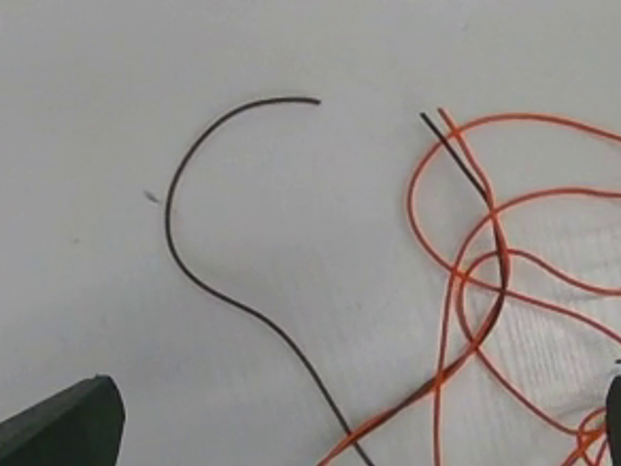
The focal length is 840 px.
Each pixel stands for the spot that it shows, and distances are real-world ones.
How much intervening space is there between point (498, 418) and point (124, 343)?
0.142m

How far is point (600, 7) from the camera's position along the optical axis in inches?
12.47

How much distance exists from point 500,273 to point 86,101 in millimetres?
170

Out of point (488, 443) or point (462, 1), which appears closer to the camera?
point (488, 443)

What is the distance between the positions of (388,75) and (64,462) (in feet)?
0.745

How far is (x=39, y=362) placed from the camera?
31.7 cm

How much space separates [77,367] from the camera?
0.315 m

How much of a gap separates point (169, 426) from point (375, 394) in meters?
0.078

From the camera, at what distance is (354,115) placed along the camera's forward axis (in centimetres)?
31.9

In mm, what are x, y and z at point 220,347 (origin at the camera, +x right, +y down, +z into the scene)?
(-33, 43, 312)

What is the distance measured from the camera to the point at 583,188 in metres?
0.308

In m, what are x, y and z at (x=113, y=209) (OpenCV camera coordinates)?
(-0.074, -0.008, 0.322)

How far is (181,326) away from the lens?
31.4 centimetres

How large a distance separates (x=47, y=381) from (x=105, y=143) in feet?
0.303

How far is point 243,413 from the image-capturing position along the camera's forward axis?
12.12 inches

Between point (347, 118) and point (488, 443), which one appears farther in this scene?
point (347, 118)

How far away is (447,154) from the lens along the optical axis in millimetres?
314

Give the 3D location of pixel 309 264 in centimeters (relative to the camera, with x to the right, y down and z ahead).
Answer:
(0.0, 1.2, 31.3)

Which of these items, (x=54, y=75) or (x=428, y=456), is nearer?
(x=428, y=456)

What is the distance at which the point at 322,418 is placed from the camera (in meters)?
0.305

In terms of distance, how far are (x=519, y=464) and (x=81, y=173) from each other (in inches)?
7.76
